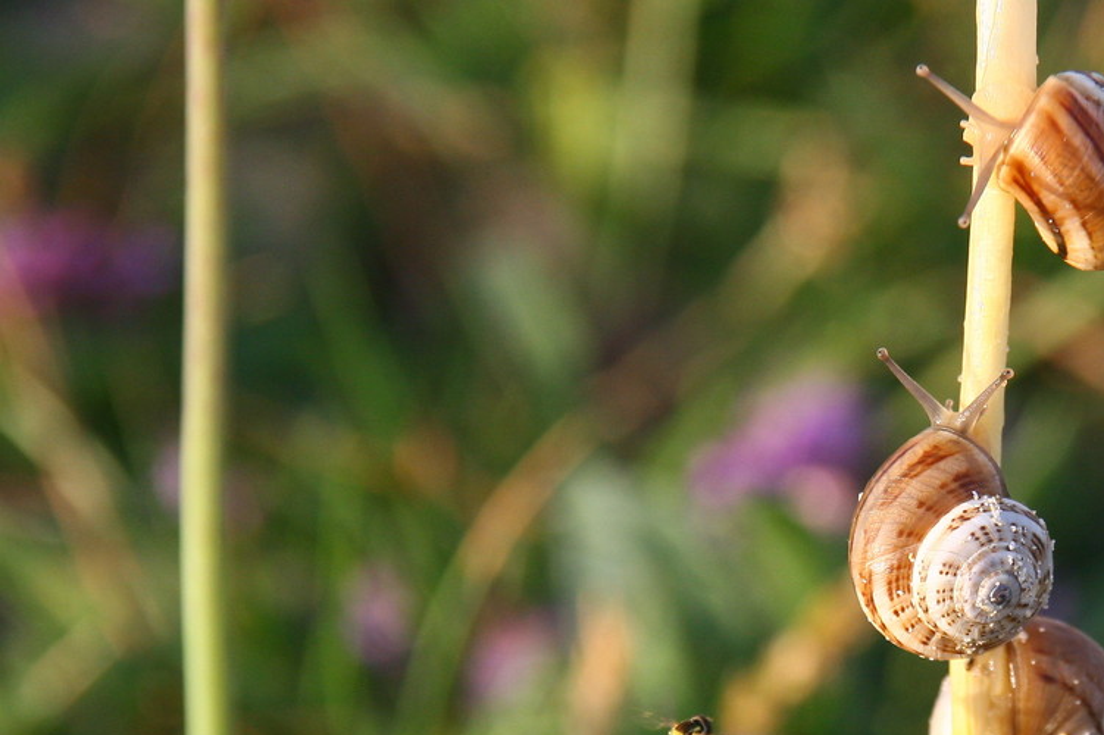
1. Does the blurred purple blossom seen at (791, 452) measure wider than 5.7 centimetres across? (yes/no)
No
